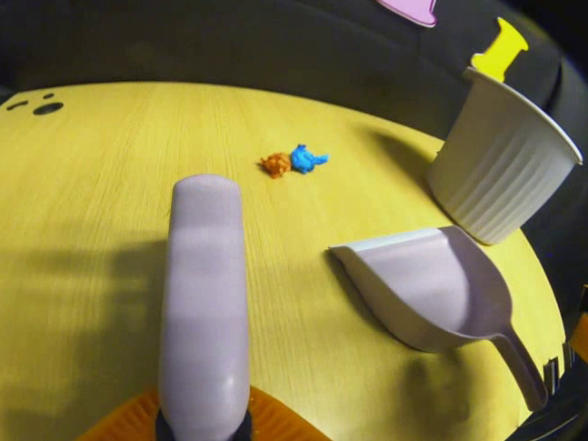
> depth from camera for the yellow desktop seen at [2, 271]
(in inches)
Approximately 5.3 inches
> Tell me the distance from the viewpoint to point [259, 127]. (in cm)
Approximately 42.1 centimetres
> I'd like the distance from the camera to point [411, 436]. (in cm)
Approximately 16.6 centimetres
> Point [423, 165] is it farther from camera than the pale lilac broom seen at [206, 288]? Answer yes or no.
Yes
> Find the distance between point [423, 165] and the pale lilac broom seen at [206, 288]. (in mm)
Approximately 569 millimetres
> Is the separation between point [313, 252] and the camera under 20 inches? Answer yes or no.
Yes
